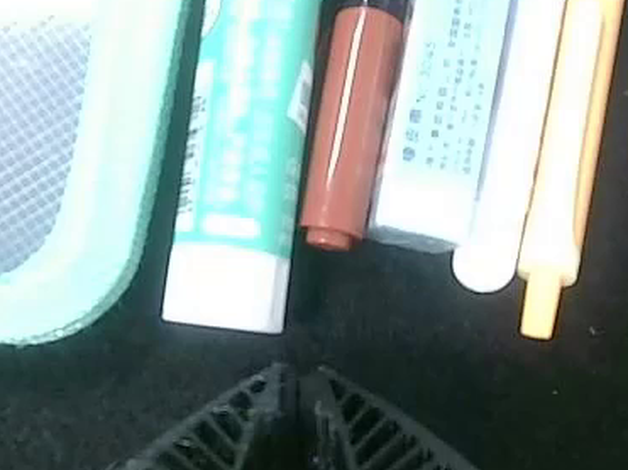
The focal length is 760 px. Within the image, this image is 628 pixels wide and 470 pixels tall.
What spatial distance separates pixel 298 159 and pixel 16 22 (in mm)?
62

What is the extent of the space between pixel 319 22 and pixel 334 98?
0.052 feet

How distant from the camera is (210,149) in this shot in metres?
0.137

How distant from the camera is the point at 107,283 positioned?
141mm

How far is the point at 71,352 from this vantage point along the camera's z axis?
0.153m

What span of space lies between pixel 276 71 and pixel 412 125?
26 mm

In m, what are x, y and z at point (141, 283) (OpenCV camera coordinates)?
(-0.034, 0.010, 0.154)

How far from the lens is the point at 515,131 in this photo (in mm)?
145

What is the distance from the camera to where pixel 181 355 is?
0.153 meters

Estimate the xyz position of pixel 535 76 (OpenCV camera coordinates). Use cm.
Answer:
(4.2, -3.0, 14.6)

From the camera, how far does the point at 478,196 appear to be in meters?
0.143

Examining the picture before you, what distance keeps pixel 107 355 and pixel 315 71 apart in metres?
0.069

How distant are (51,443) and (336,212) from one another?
0.072 m

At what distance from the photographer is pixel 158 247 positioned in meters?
0.155

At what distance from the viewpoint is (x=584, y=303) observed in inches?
6.12

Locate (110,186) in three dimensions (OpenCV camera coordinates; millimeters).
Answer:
(-36, -8, 142)

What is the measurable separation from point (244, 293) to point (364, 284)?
1.25 inches

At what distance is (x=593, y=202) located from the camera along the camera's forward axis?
0.158 meters
